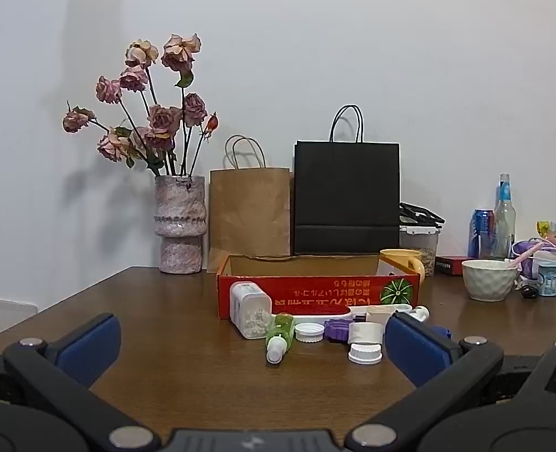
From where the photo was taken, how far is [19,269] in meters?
1.125

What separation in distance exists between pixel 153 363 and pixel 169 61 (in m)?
0.586

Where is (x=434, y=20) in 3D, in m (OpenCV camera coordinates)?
(0.467, -0.594, 1.051)

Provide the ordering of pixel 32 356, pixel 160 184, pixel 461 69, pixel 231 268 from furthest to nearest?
pixel 461 69 → pixel 160 184 → pixel 231 268 → pixel 32 356

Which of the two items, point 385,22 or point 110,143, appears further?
point 385,22

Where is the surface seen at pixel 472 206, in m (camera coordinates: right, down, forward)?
(0.552, -0.052, 1.088)

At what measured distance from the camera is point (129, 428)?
0.061 metres

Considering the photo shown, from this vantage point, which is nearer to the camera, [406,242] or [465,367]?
[465,367]

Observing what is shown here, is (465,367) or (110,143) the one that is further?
(110,143)

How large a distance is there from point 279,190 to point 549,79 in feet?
3.073

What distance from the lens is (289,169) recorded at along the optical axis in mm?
1032

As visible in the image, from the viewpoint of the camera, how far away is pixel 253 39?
1.064m

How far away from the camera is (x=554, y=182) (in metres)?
1.076

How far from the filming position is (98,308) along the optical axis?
66.0 centimetres

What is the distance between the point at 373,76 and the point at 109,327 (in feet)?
3.574

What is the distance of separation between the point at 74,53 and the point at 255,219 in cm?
75.1

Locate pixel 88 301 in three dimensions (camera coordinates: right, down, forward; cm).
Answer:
(-35.1, 14.2, 70.9)

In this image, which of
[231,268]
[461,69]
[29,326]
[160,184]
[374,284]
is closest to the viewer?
[29,326]

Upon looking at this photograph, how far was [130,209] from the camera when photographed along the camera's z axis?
1.105m

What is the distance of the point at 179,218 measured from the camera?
974 mm

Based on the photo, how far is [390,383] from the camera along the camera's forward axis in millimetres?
416

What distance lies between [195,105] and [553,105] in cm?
107.3

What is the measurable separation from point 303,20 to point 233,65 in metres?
0.236
